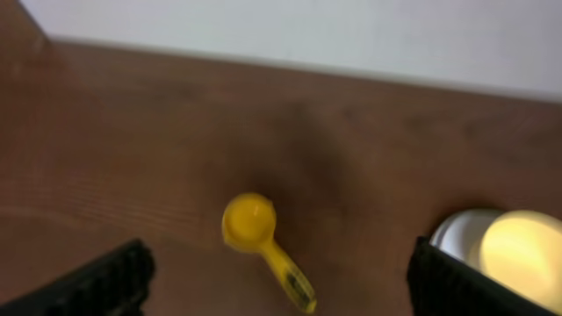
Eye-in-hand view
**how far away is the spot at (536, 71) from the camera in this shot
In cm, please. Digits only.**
47.5

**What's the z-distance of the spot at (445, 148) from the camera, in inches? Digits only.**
17.8

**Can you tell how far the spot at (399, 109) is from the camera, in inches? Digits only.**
19.4

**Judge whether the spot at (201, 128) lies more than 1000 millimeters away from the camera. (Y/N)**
N

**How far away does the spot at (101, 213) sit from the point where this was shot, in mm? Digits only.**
382

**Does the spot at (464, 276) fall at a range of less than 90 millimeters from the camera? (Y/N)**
Y

